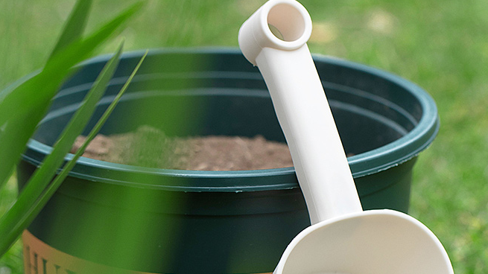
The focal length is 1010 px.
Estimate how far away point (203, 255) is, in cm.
51.6
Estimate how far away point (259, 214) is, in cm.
51.3
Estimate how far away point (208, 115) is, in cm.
67.9
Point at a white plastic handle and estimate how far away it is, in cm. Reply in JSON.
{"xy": [301, 106], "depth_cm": 51.0}
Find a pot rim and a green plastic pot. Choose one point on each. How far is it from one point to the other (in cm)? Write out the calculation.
Pot rim: pixel (255, 178), depth ≈ 49.7 cm
Green plastic pot: pixel (191, 236), depth ≈ 51.2 cm
Difference across the image ≈ 4.3 cm
Depth difference = 51.2 - 49.7 = 1.5 cm
Total distance = √(difference across the image² + depth difference²) = √(4.3² + 1.5²) = 4.6 cm
